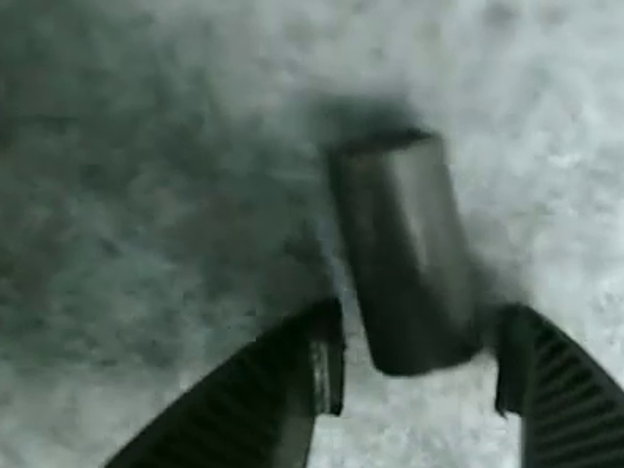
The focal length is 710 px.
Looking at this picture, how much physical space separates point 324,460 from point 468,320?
0.044 metres

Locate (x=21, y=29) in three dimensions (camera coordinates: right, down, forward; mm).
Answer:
(-50, -36, 129)

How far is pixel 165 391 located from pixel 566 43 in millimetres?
100

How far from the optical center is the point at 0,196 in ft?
0.446

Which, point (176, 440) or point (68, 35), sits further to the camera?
point (68, 35)

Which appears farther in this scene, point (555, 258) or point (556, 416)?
point (555, 258)

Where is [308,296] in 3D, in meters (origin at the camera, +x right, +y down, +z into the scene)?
(-0.001, 0.012, 0.138)

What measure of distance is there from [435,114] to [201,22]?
0.045 m

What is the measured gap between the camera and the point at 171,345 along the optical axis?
0.141 metres

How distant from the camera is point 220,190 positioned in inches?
5.27

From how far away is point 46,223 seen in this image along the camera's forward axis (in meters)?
0.137

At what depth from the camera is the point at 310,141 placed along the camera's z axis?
131mm

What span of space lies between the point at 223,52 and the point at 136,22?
0.016m

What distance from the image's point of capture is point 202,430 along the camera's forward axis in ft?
0.308

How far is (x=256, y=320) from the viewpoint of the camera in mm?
139

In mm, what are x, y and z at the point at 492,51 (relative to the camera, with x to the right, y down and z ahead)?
(33, -33, 126)

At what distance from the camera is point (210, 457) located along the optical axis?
9.0 centimetres

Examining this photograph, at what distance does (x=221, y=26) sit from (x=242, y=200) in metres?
0.031

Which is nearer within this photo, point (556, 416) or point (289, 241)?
point (556, 416)

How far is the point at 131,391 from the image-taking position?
5.65 inches

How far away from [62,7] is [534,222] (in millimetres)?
93
